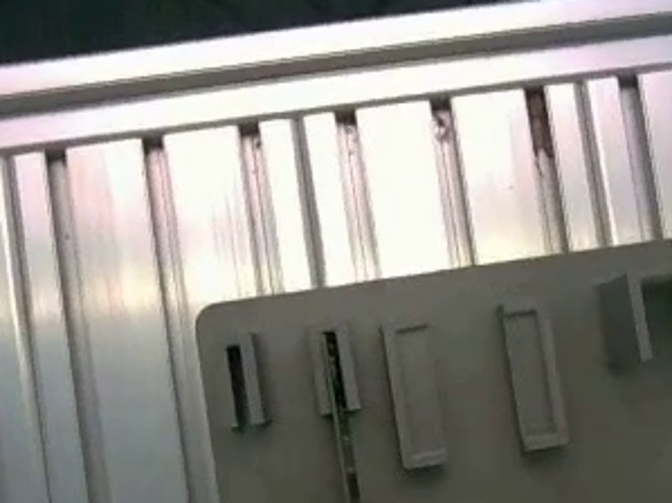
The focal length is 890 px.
Operator: Point (571, 124): more than 0.2 meters from the lens or not? Reply YES or NO.
Robot: YES
Operator: Who's farther from the camera here, point (360, 41) or point (655, 277)?
Robot: point (360, 41)
Operator: Please give distance of point (529, 232) from point (405, 362). (in m) Roughly is fine.
Robot: 0.08 meters
Operator: What's the depth of point (64, 75) in this frame? (in m) Roughly is fine.
Robot: 0.38 meters
